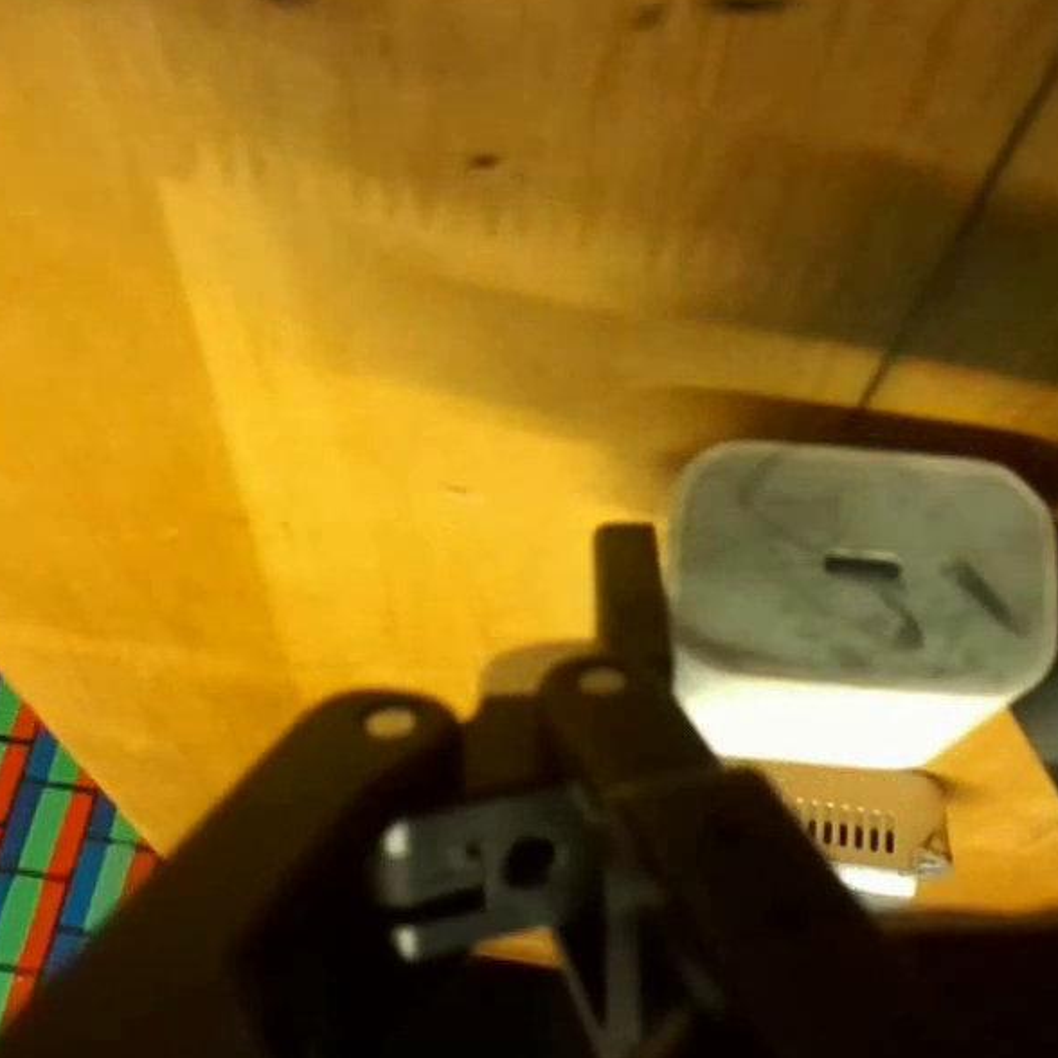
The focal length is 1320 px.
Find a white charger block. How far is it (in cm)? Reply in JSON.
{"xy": [866, 619], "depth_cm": 14.3}
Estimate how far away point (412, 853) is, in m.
0.11
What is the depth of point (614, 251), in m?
0.13
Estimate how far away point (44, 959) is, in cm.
68.7
